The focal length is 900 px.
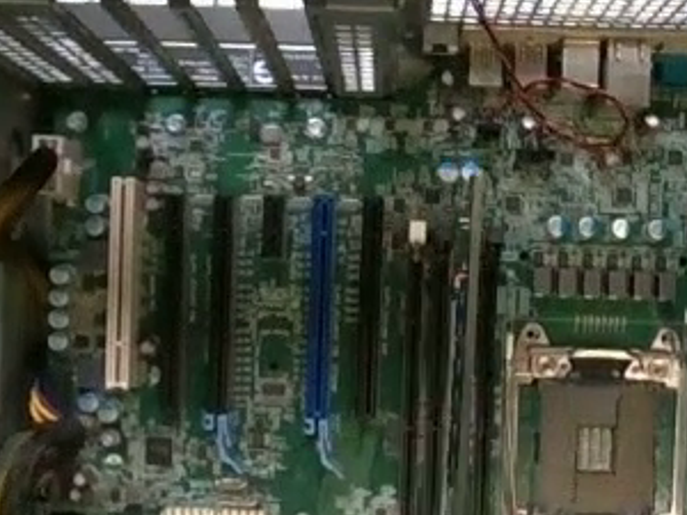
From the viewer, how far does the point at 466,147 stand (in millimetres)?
379

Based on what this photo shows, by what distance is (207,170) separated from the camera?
38.4 centimetres

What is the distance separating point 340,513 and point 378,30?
0.646 feet

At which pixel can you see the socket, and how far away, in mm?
(589,447), 367 mm

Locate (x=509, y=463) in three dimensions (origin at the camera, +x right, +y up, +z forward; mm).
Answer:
(69, -86, 368)

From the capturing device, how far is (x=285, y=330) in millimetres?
378

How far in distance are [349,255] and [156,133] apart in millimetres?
95

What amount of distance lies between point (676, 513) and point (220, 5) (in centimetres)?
26.7

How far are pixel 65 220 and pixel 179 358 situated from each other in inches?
3.01

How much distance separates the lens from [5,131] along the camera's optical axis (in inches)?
14.25

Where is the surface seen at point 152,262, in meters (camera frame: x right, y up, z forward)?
(-0.080, -0.002, 0.381)

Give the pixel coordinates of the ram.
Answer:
(466,394)

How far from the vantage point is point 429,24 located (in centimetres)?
34.9

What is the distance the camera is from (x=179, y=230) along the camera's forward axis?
0.373 metres

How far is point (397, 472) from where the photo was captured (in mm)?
372

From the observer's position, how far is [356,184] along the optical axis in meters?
0.381
